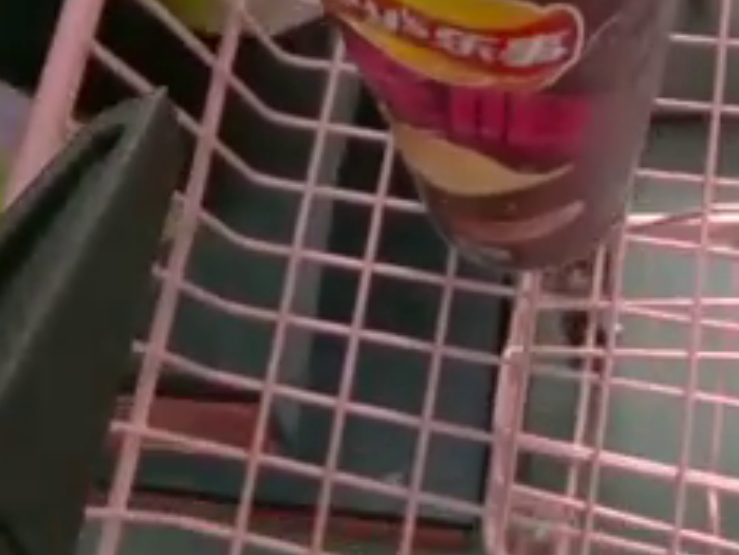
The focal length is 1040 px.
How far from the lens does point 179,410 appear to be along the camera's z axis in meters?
0.440

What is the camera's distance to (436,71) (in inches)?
7.00

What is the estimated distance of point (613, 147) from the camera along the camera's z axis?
0.225 m

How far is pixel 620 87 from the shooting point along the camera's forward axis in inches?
7.57

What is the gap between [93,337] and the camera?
105 mm

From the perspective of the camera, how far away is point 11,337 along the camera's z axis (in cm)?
9.3

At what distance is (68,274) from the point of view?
0.327 feet

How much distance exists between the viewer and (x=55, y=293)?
0.097 meters

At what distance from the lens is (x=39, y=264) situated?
100mm

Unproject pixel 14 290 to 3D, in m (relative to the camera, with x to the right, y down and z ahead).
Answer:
(-0.030, 0.001, 0.098)
